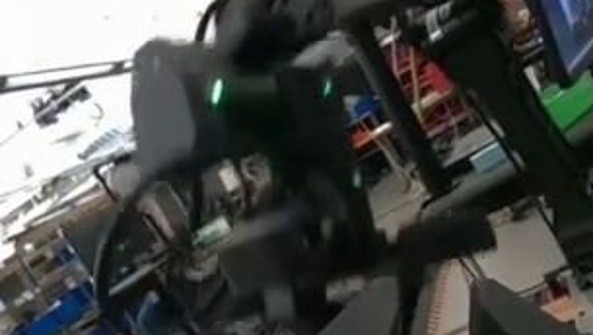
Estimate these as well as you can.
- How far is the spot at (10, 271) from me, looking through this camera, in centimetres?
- ~454.0 centimetres
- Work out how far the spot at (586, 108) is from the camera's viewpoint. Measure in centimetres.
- ~108.2 centimetres
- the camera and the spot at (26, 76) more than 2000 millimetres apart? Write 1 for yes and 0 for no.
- 1
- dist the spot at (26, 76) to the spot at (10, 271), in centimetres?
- ~150.1 centimetres
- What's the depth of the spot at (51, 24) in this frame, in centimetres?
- ~394.7 centimetres
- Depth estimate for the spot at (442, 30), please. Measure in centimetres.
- ~58.3 centimetres
